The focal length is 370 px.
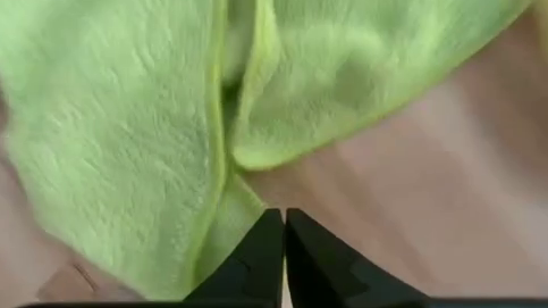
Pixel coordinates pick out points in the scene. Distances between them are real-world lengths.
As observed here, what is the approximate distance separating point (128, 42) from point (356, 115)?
108 mm

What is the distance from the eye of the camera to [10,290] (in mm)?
220

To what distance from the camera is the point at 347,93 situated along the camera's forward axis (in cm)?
15.8

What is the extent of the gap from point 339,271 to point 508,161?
0.403ft

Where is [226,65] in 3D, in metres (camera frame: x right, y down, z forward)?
(-0.021, -0.039, 0.162)

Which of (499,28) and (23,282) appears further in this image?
(23,282)

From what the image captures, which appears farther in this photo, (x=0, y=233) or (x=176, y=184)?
(x=0, y=233)

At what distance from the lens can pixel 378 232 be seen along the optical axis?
169 millimetres

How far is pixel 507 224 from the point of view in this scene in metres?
0.158

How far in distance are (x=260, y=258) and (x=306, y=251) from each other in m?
0.011

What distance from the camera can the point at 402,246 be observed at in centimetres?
16.8

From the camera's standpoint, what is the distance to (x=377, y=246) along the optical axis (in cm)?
17.0

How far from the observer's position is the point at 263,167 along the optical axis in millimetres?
169

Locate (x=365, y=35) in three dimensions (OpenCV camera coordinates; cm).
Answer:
(3.7, -4.8, 15.3)

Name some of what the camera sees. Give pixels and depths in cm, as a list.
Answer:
- lime green towel [243, 208]: 17.3 cm

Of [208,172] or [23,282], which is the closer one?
[208,172]

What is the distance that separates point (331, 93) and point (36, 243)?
193mm

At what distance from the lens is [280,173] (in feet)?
0.574
